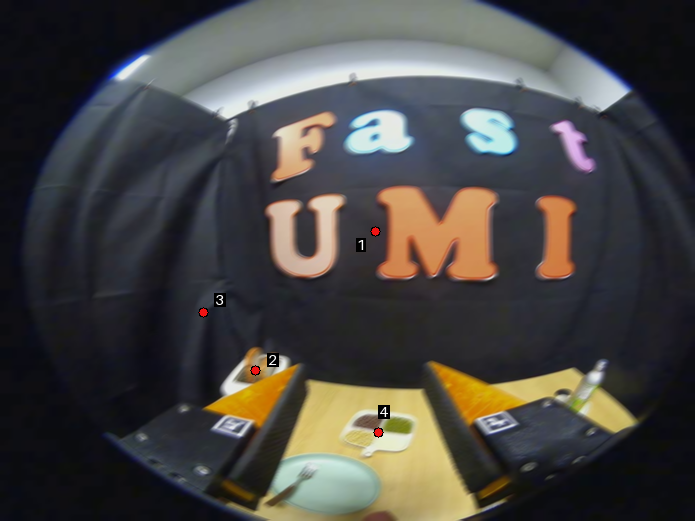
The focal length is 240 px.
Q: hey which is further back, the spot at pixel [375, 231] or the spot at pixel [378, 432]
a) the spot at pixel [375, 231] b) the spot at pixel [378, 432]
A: a
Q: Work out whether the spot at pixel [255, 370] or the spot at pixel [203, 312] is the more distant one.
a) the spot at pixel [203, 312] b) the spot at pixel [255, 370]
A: a
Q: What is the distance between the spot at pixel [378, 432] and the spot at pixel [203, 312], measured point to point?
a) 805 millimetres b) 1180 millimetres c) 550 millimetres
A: a
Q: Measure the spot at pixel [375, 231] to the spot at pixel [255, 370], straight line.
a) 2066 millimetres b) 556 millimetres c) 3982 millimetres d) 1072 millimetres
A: b
